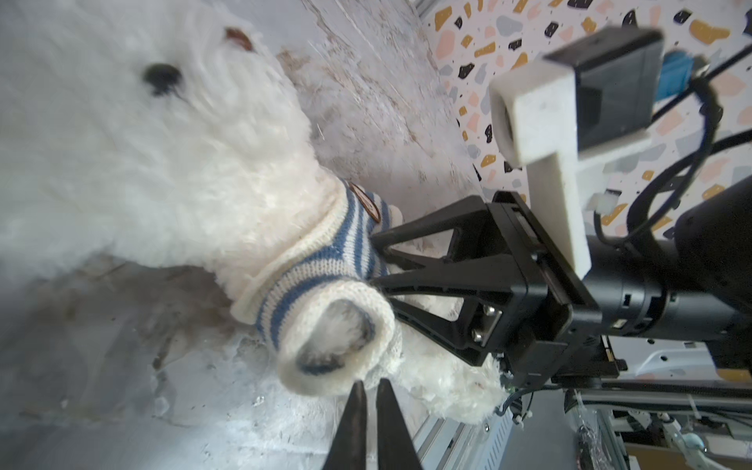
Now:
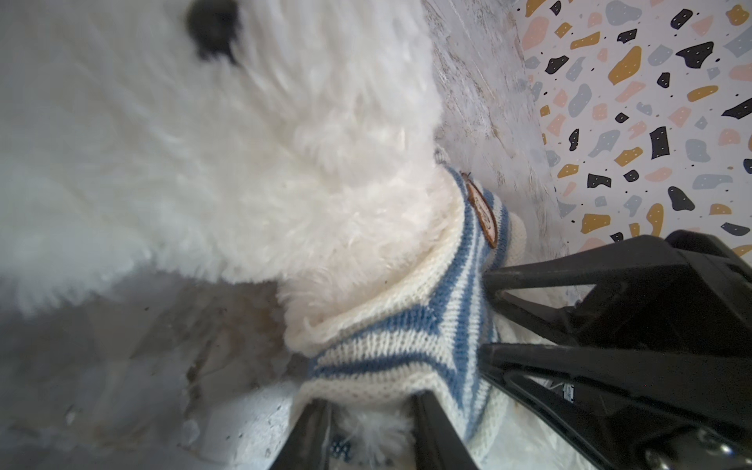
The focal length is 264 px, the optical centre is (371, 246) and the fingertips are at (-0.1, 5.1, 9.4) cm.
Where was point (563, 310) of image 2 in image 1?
[441, 258]
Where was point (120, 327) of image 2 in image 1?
[94, 335]
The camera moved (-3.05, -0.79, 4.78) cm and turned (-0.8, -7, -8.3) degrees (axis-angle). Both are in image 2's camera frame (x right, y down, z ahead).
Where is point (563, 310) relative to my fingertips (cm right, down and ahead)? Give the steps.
Same point in image 1: (441, 258)
Lens distortion: small
Corrected for the turn = (441, 258) rotated by (0.8, 7, 8.3) degrees = (474, 268)
Shift in x = 474 - 563 = -89 px
Pixels from centre = 474 - 371 = 103 px
Depth = (focal length * move right - pixels from centre * move ahead) / shift = (264 * (-3.05) - 103 * 4.78) / (-89) = (-805.2 - 492.34) / (-89) = -1297.54 / (-89) = 14.6 cm
Right of the camera ≈ 10.6 cm
Down from the camera ≈ 3.3 cm
From the fingertips = (right, down, depth) - fingertips = (10.6, 3.3, 14.6) - (-0.1, 5.1, 9.4) = (10.7, -1.8, 5.2) cm
Between the fingers? no
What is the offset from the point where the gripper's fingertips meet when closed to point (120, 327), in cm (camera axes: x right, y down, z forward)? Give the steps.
Same point in image 1: (94, 335)
Lens distortion: small
Corrected for the turn = (94, 335) rotated by (0.8, 7, 8.3) degrees = (147, 287)
Shift in y = 287 - 327 = -40 px
Pixels from centre = 287 - 246 = 41 px
Depth = (focal length * move down - pixels from centre * move ahead) / shift = (264 * (-0.79) - 41 * 4.78) / (-40) = (-208.56 - 195.98) / (-40) = -404.54 / (-40) = 10.1 cm
Right of the camera ≈ -9.6 cm
Down from the camera ≈ 2.8 cm
From the fingertips = (right, down, depth) - fingertips = (-9.6, 2.8, 10.1) - (-0.1, 5.1, 9.4) = (-9.5, -2.3, 0.7) cm
Between the fingers? no
